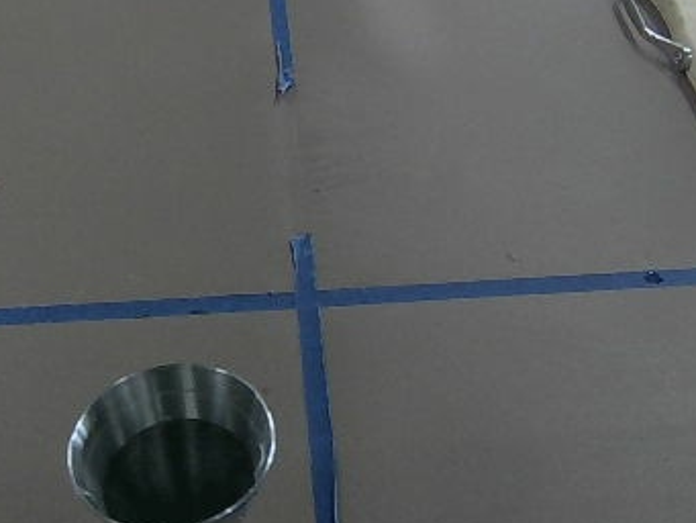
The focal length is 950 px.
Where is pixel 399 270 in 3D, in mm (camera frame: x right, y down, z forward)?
(23, 4, 429)

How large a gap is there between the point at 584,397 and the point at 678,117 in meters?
0.211

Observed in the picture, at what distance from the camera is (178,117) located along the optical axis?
50.4 centimetres

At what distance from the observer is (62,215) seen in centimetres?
44.8

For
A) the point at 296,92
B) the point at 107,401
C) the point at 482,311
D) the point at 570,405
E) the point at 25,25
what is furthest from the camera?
the point at 25,25

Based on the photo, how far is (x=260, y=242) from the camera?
439 millimetres

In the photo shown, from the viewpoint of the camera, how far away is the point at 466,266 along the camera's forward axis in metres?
0.433

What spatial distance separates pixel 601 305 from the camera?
0.418 metres

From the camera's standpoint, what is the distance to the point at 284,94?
20.52 inches

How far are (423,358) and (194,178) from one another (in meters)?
0.154

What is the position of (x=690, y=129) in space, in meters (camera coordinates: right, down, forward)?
(0.185, -0.071, 0.511)

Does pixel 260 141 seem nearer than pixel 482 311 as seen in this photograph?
No

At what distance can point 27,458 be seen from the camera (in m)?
0.354

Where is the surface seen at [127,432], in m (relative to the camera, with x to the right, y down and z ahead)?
(-0.055, 0.042, 0.237)

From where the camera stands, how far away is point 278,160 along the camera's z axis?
48.1cm

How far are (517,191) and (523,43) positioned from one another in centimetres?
13.6

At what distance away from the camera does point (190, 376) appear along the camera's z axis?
0.781 ft

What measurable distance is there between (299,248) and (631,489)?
0.180 m

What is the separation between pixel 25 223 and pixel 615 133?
0.996 ft

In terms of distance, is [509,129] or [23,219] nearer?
[23,219]

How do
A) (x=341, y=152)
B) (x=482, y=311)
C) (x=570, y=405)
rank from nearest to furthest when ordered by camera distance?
(x=570, y=405) → (x=482, y=311) → (x=341, y=152)

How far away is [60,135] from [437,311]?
0.719ft

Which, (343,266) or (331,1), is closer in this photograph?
(343,266)
